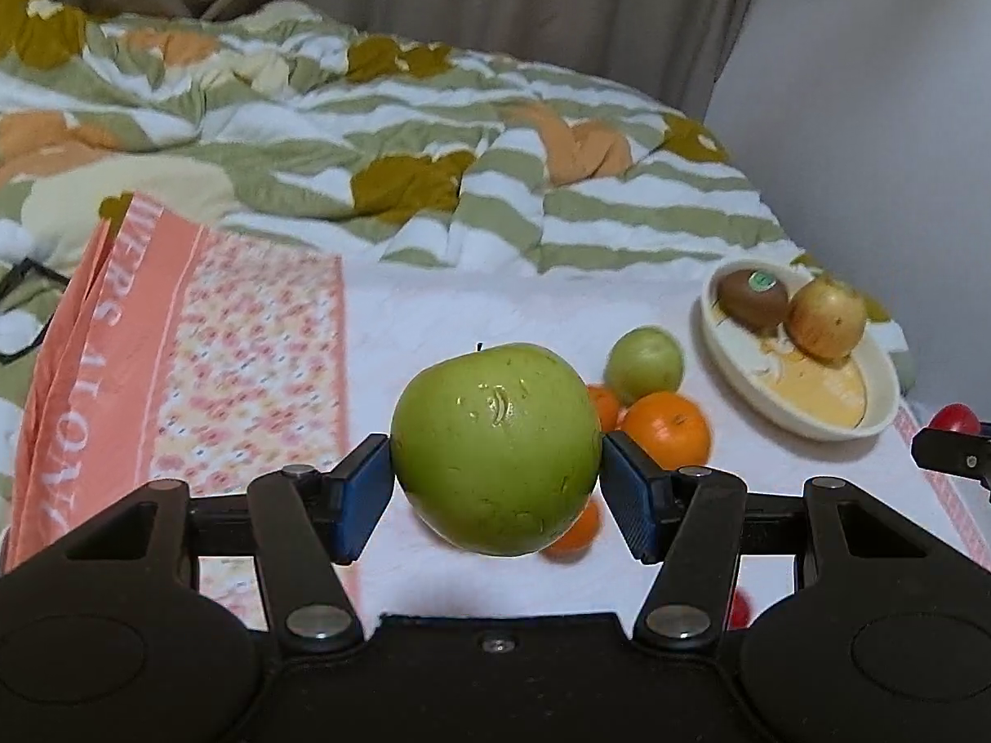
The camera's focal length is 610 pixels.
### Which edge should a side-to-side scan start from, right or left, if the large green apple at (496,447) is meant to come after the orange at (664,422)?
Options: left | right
right

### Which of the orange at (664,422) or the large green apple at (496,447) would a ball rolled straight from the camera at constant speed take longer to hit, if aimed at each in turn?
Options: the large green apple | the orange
the orange

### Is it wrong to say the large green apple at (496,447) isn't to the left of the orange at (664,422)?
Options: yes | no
yes

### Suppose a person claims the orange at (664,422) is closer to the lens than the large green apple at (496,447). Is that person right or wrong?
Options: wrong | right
wrong

